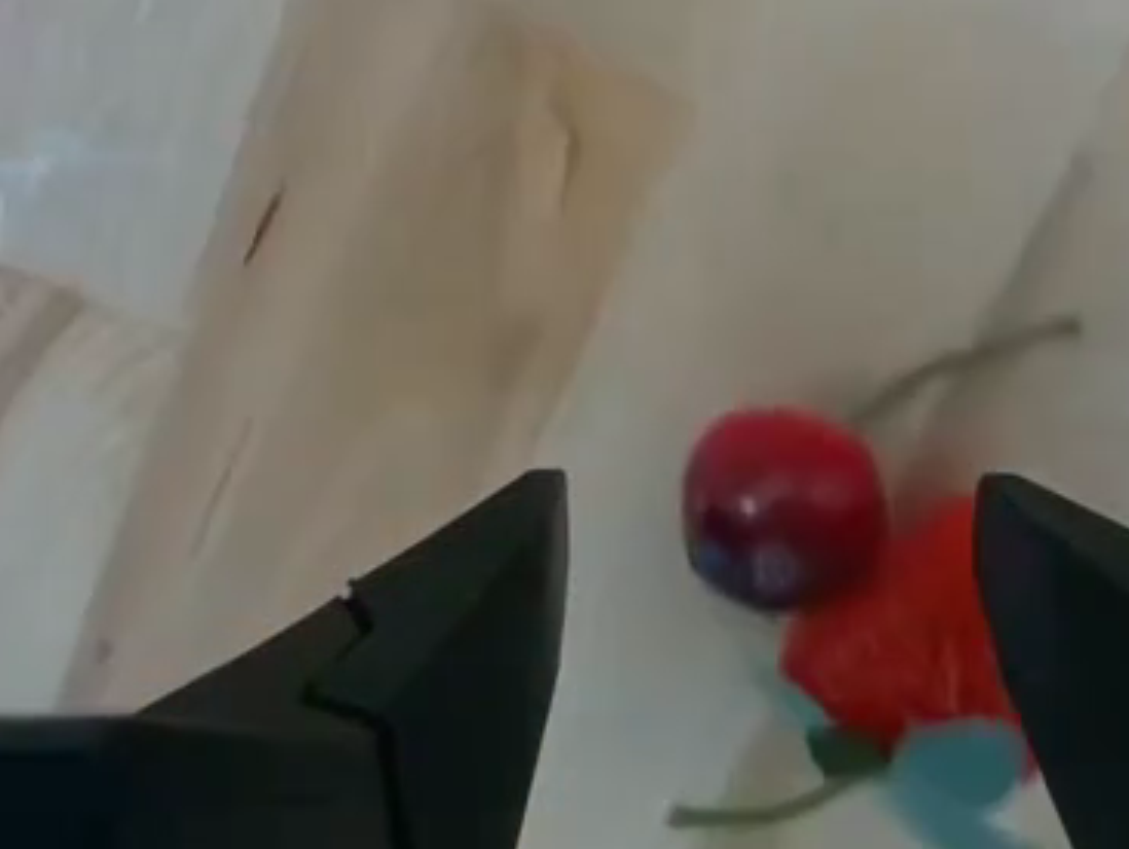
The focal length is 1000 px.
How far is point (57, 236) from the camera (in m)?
0.115
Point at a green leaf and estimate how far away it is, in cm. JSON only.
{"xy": [843, 751], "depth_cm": 12.1}
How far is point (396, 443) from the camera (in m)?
0.125
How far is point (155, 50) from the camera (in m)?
0.109
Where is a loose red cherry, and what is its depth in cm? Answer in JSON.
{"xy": [781, 507], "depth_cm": 11.3}
